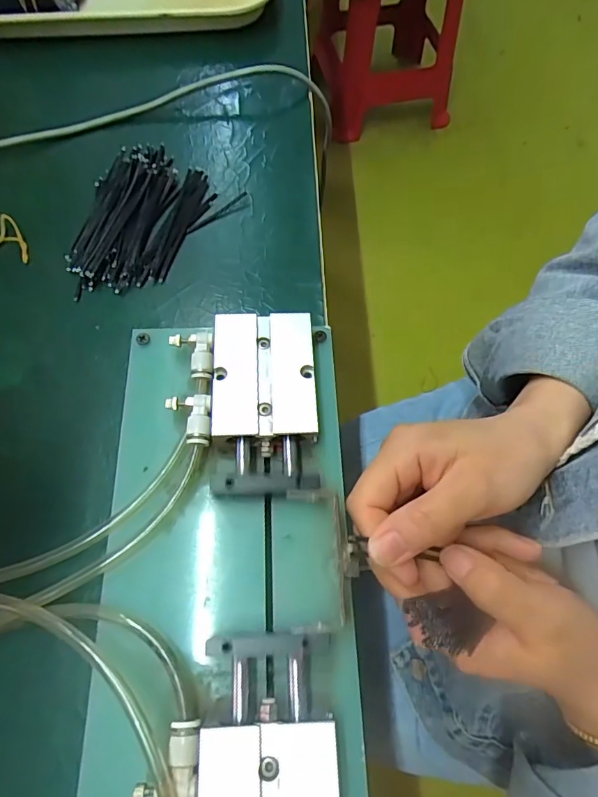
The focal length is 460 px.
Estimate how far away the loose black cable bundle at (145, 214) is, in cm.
32.2
